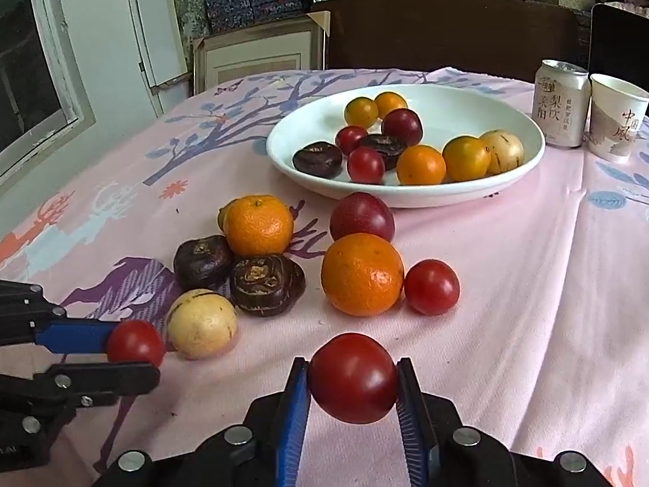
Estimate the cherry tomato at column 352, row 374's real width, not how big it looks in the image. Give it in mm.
28 millimeters
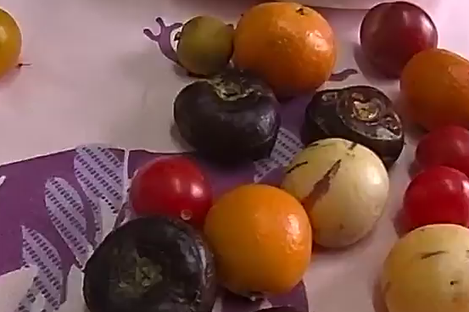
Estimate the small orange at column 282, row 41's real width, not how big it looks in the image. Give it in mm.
45 millimeters
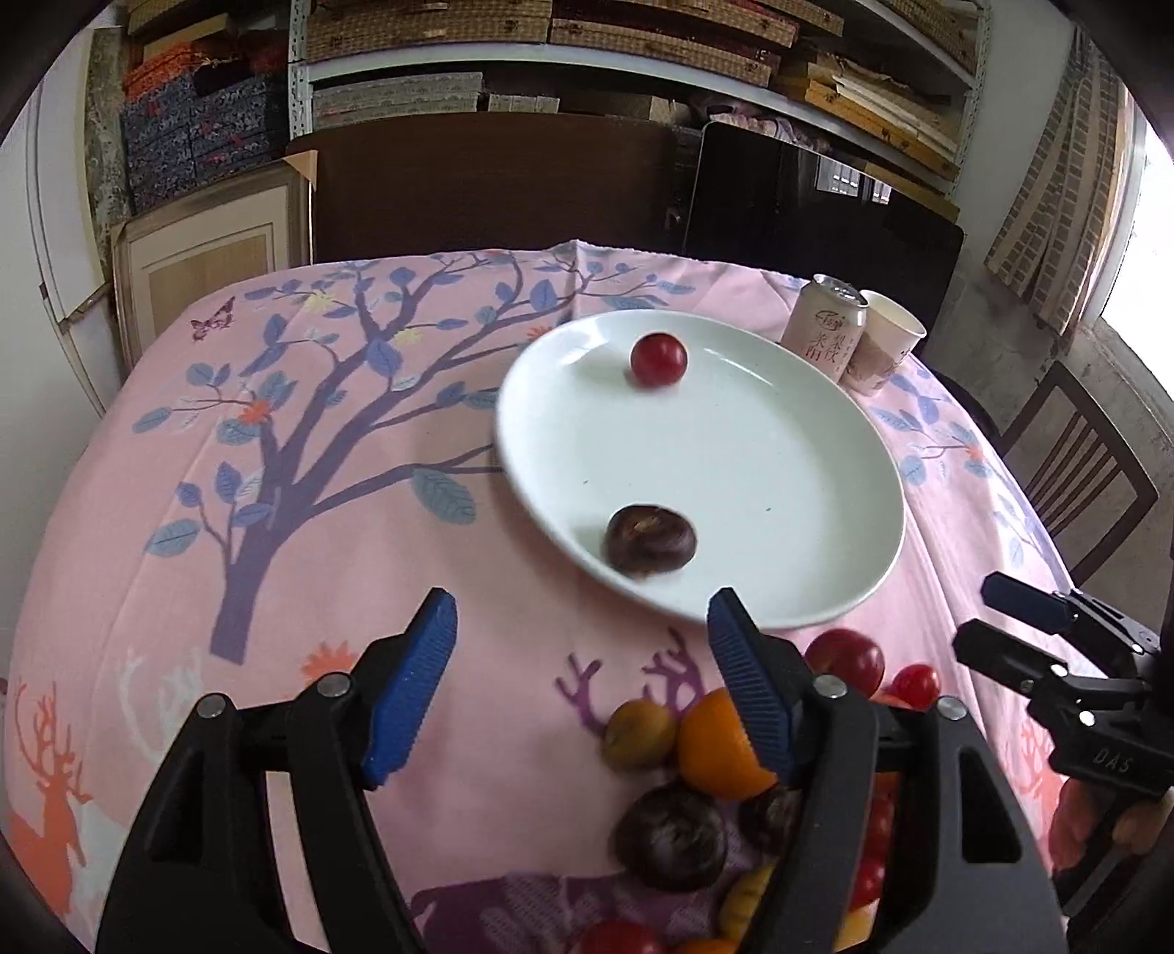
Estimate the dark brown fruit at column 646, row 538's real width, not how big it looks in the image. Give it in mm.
43 millimeters
